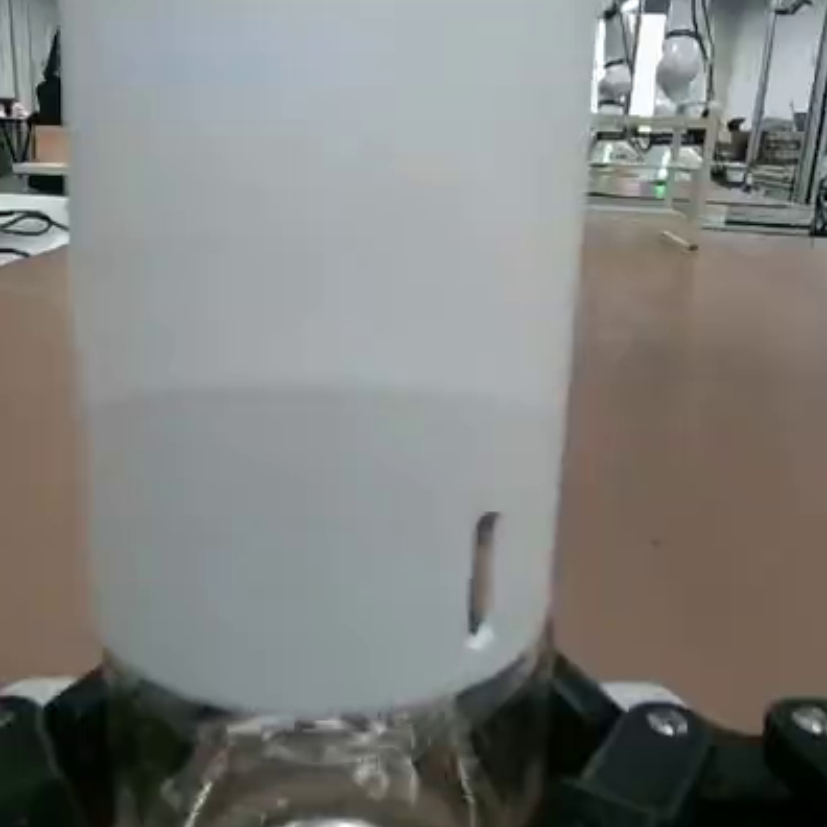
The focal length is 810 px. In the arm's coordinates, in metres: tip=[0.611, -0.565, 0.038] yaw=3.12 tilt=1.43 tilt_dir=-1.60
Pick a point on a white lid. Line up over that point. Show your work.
White lid: at (333, 262)
Where the gripper would land: (351, 797)
Offset right in the image: about 0.000 m
Offset up in the image: about -0.062 m (measured in the arm's xy plane; from this camera angle, the point appears above the landing spot)
Image right, in the arm's axes = (cos(yaw), sin(yaw)) = (cos(3.12), sin(3.12)) = (-1.000, 0.022)
Image up, in the arm's axes = (-sin(yaw), cos(yaw)) = (-0.022, -1.000)
Move = offset right * image right + offset up * image up = 0.000 * (-1.000, 0.022) + (-0.062) * (-0.022, -1.000) = (0.001, 0.062) m
Target = tip + move = (0.611, -0.565) + (0.001, 0.062) = (0.612, -0.503) m
Distance to move = sqrt(0.001^2 + 0.062^2) = 0.062 m
Lined up already (within 0.02 m)? 0.062 >= 0.02, so no
